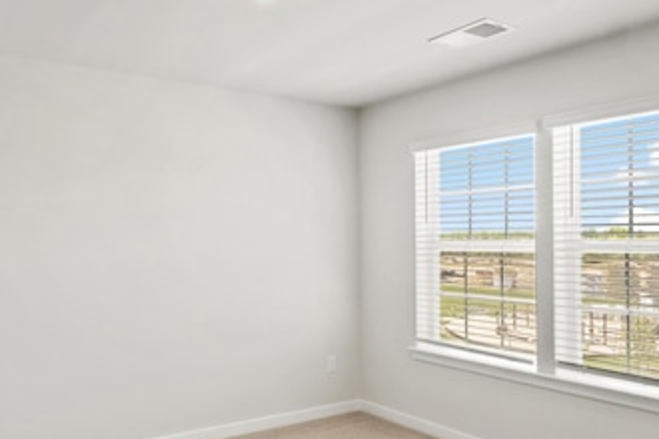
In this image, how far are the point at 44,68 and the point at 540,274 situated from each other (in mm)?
3110

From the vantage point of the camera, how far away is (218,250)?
4031 millimetres

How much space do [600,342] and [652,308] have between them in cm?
32

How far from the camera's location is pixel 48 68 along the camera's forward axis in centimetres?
327

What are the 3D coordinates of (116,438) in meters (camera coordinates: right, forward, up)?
(-1.32, 3.47, -1.36)

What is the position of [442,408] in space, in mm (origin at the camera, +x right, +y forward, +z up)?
(735, 4193, -1287)

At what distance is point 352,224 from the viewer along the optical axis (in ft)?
16.0

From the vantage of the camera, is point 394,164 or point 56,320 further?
point 394,164

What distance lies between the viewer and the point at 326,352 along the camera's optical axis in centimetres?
463

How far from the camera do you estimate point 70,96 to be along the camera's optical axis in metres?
3.35

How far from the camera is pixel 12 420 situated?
306 cm

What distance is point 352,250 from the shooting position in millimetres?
4862

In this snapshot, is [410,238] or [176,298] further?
[410,238]

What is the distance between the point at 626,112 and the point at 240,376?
2.74 m

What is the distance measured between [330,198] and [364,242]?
0.46 meters

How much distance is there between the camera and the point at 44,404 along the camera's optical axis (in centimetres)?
319

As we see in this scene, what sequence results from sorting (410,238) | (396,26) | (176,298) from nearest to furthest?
(396,26), (176,298), (410,238)

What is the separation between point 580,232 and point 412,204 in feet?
3.86

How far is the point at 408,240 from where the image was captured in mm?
4495

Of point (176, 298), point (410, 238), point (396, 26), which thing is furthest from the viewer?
point (410, 238)

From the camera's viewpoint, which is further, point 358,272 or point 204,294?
point 358,272

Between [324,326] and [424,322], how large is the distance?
0.74 meters

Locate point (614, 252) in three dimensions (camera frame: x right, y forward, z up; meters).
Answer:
(1.45, 3.46, -0.18)
